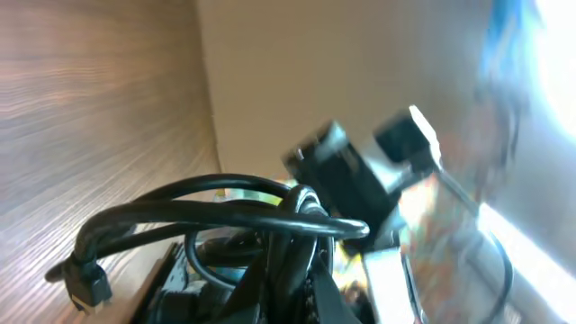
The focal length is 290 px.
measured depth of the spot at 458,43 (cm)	79.3
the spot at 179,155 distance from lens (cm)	66.9
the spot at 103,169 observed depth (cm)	41.2
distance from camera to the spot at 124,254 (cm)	45.6
